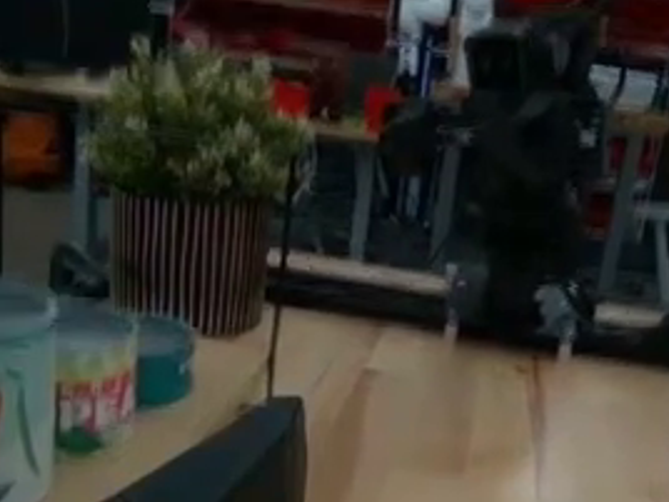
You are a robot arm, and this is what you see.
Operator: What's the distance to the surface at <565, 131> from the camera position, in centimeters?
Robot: 55.2
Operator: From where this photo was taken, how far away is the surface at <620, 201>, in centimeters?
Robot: 296.7
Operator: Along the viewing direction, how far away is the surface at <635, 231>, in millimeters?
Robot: 3149
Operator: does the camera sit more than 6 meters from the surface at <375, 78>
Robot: nope
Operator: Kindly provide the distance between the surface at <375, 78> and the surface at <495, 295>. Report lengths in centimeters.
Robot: 282.0
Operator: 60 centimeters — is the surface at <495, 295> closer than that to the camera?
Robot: nope
